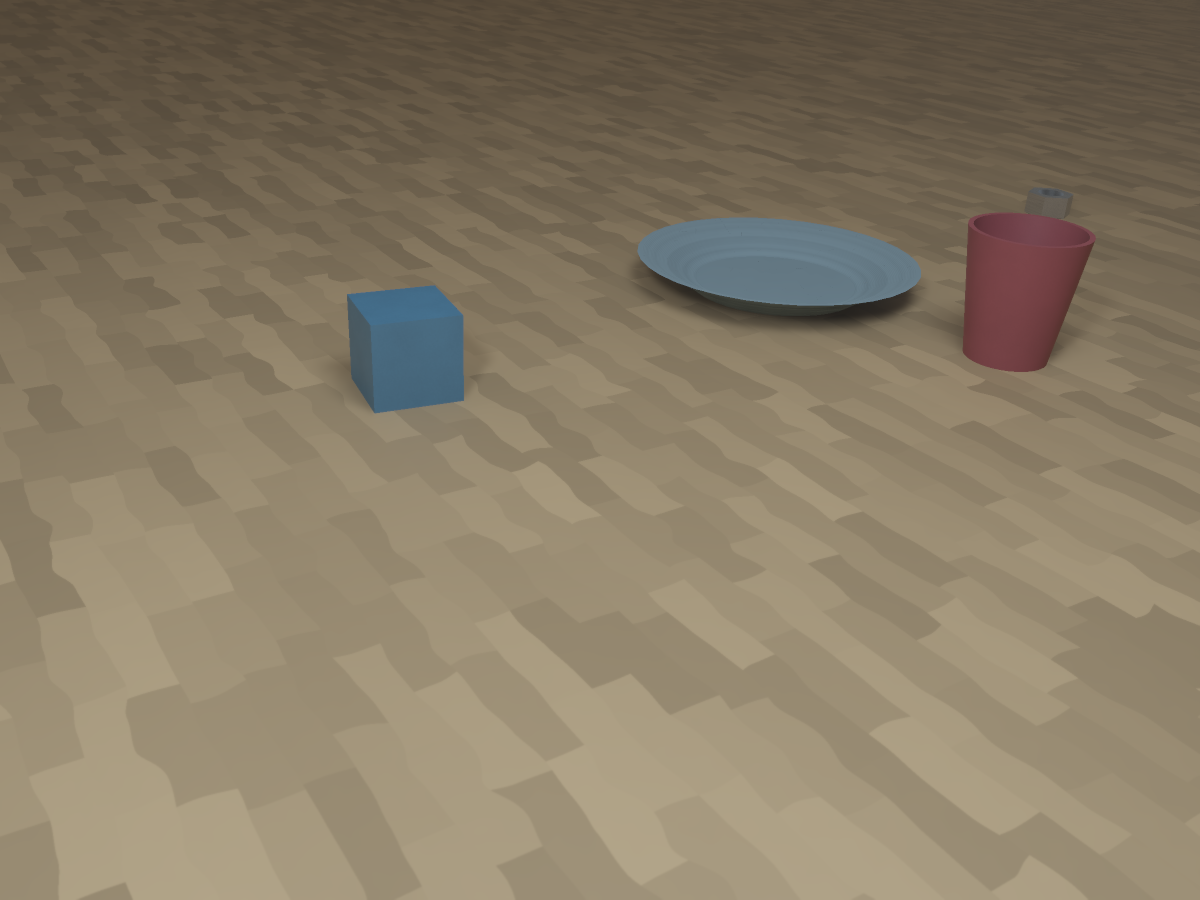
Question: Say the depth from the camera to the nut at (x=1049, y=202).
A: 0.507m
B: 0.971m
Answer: B

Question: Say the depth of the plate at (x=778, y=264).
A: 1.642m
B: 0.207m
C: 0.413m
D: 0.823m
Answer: D

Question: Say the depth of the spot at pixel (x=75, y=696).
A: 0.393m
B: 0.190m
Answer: A

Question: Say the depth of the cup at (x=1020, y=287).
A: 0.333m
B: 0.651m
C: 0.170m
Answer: B

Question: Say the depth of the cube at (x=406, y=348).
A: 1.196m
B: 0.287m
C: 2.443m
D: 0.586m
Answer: D

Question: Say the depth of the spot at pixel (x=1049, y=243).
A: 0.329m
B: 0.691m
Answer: B

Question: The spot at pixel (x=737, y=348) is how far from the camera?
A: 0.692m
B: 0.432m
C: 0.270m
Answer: A

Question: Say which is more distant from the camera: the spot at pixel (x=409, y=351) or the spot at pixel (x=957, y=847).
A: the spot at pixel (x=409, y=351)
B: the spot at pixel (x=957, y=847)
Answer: A

